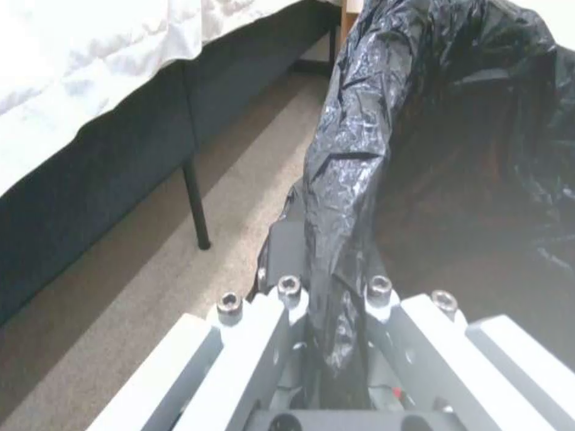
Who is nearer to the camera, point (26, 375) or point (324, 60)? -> point (26, 375)
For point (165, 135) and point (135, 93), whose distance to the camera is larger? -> point (165, 135)
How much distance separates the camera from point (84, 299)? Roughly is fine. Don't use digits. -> sixty centimetres
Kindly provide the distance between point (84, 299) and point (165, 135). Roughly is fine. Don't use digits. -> thirty-four centimetres
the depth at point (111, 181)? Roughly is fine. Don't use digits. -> thirty-nine centimetres
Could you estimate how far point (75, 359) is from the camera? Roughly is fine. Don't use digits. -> fifty-two centimetres
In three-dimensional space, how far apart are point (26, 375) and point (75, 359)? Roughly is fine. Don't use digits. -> eight centimetres
